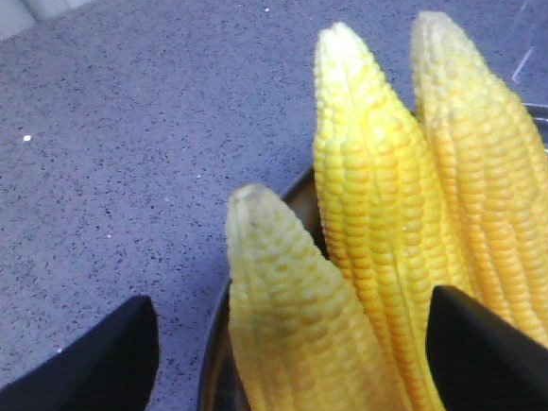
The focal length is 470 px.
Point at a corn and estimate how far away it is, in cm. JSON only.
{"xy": [317, 375], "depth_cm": 12.7}
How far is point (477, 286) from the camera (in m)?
0.178
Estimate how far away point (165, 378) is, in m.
0.281
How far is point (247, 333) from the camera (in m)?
0.125
